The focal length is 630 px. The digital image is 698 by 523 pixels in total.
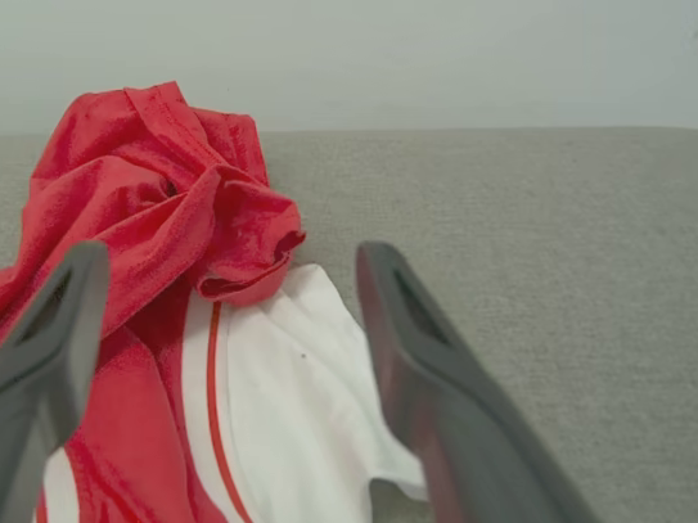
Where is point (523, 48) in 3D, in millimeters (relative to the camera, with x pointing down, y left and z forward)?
(-192, -154, 589)

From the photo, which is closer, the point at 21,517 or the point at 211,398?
the point at 21,517

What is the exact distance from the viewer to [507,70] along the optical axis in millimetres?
601

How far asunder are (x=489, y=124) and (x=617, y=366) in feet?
1.281

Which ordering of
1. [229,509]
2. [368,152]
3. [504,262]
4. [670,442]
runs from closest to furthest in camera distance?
[229,509] → [670,442] → [504,262] → [368,152]

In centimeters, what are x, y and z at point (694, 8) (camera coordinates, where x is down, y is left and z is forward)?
(-21.8, -29.2, 57.9)

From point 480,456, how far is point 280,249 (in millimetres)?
202

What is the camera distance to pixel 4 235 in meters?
0.325

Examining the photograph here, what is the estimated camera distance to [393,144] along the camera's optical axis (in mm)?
440

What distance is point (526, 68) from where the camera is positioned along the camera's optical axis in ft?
1.973

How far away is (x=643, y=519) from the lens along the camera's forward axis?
23.5cm

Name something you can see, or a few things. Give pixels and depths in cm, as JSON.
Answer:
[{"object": "garment", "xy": [127, 306], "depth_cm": 22.7}]

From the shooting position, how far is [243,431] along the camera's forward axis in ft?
0.779

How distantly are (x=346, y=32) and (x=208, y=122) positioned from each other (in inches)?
10.18

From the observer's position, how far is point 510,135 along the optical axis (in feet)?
1.532

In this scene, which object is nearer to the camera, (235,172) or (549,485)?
(549,485)

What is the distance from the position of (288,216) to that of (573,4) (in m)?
0.418

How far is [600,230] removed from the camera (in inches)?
14.21
